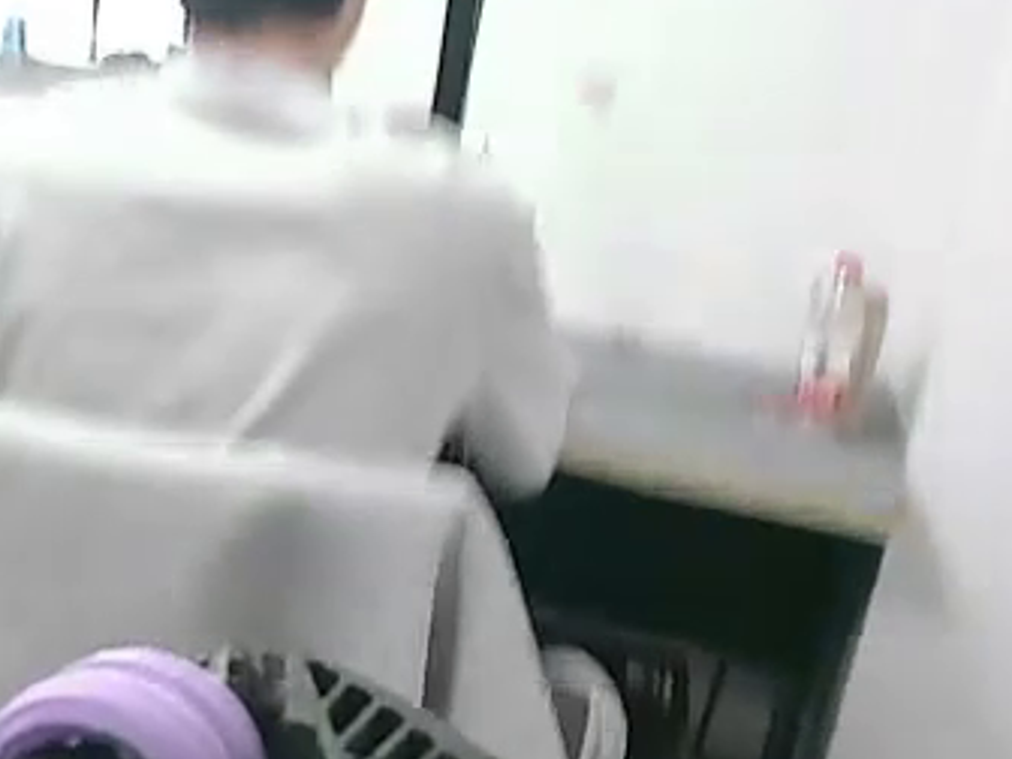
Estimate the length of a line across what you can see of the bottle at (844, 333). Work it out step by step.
Actual span: about 20.4 cm
Opposite edges: (827, 420), (859, 257)
Span in pixels = sqrt((859 - 827)^2 + (420 - 257)^2) = 166 px
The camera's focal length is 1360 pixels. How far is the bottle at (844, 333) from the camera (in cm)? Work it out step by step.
Distance from the camera = focal length * actual span / span in pixels = 1360 * 20.4 / 166 = 167.1 cm
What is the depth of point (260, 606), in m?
0.626
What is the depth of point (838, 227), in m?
1.789
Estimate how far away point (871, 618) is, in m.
1.716
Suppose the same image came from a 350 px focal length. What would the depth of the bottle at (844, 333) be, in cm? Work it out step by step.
Distance from the camera = focal length * actual span / span in pixels = 350 * 20.4 / 166 = 43.0 cm
